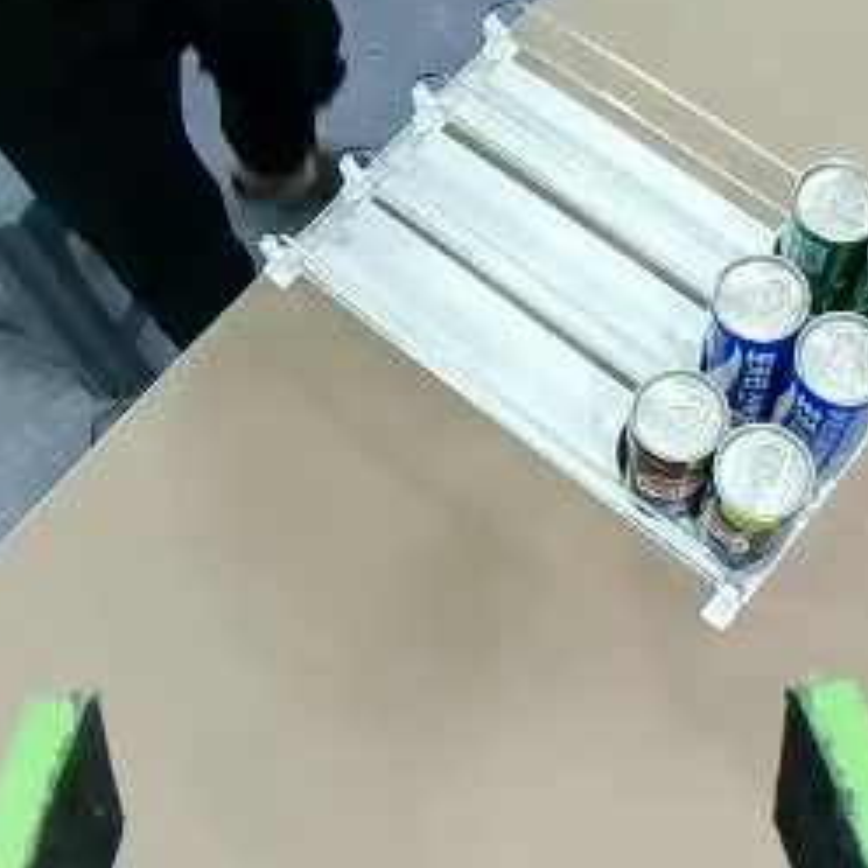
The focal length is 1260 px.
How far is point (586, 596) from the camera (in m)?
0.731
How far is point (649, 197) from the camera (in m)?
0.832
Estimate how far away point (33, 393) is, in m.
1.823
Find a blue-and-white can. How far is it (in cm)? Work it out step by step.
Pixel: (761, 309)
Endpoints: (711, 324), (794, 351)
Size in the image = √((794 - 711)² + (351 - 324)²) = 87 px
Real size ≈ 4.6 cm
Distance = focal length · real size / size in the image = 1260 · 4.6 / 87 = 66.6 cm
